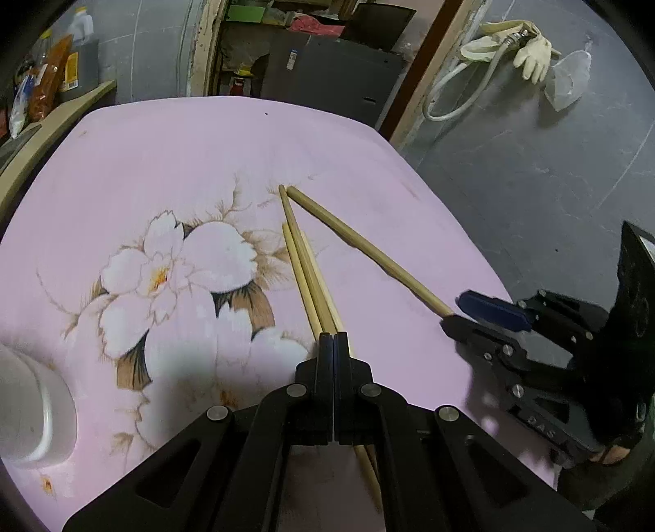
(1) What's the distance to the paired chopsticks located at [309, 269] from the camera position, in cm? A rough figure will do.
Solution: about 15 cm
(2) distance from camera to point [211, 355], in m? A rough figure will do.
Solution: about 0.11 m
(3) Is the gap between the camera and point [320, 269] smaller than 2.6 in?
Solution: no
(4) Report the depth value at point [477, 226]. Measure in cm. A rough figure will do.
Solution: about 72 cm
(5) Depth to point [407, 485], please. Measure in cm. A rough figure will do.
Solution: about 4 cm
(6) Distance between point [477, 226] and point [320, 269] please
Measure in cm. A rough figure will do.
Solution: about 77 cm
